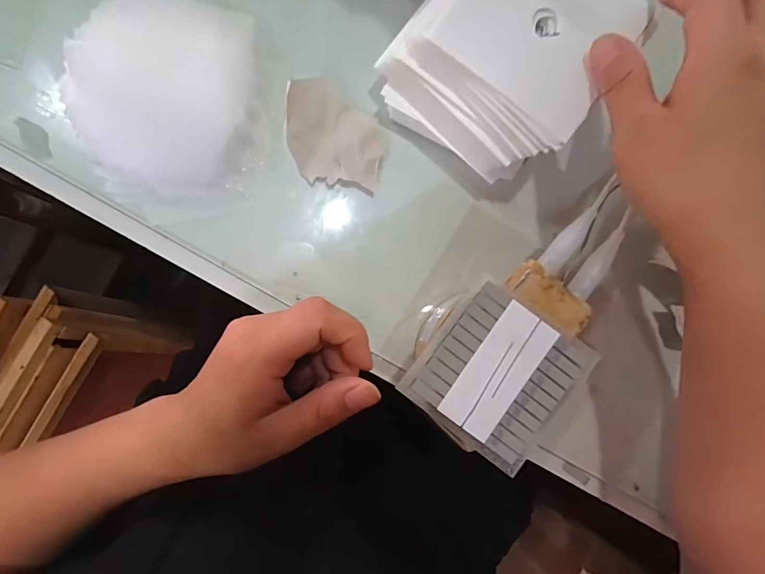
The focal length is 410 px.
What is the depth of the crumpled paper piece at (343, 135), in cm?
28.0
